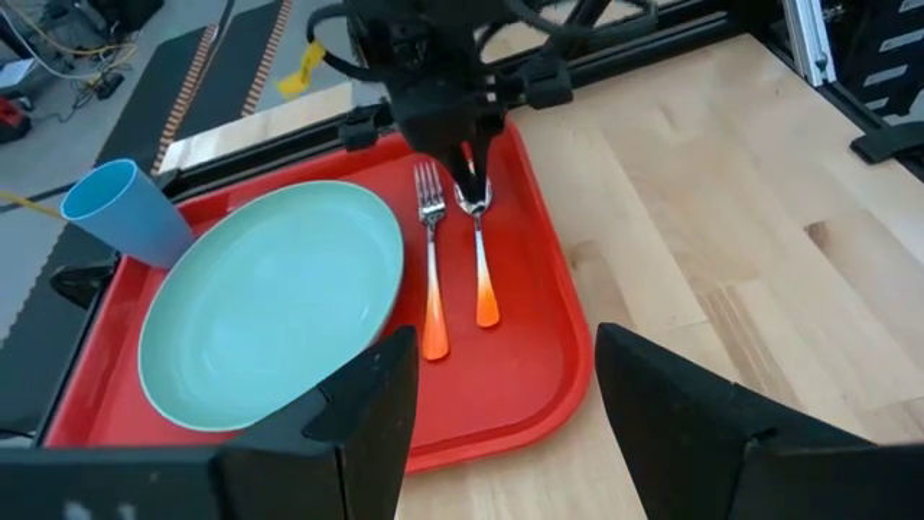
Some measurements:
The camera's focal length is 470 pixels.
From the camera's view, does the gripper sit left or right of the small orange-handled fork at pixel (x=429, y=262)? right
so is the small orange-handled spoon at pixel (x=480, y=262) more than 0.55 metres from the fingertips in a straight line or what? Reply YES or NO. NO
